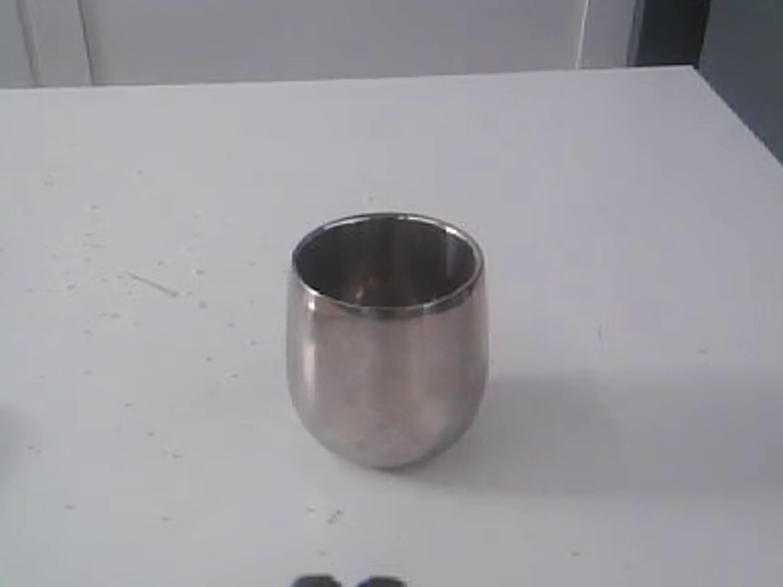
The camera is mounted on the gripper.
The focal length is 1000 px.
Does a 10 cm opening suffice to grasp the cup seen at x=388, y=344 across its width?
Yes.
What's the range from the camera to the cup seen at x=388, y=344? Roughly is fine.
0.32 m.
